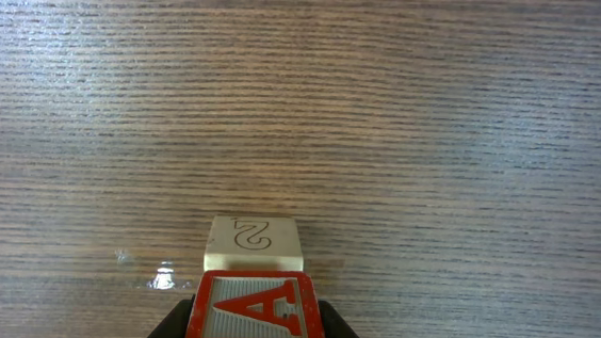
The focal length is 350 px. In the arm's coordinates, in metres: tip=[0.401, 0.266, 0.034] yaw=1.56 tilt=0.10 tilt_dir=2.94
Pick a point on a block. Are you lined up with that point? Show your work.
Block: at (254, 243)
Where the gripper would land: (254, 244)
Error right in the image ≈ 0.000 m
Error up in the image ≈ 0.011 m
Image right, in the arm's axes = (cos(yaw), sin(yaw)) = (cos(1.56), sin(1.56)) = (0.011, 1.000)
Image up, in the arm's axes = (-sin(yaw), cos(yaw)) = (-1.000, 0.011)
Move = error right × image right + error up × image up = 0.000 × (0.011, 1.000) + 0.011 × (-1.000, 0.011) = (-0.011, 0.000) m
Target = tip + move = (0.401, 0.266) + (-0.011, 0.000) = (0.390, 0.266) m
Length of the move = √((-0.011)² + 0.000²) = 0.011 m
Lined up (within 0.02 m)? 0.011 < 0.02, so yes
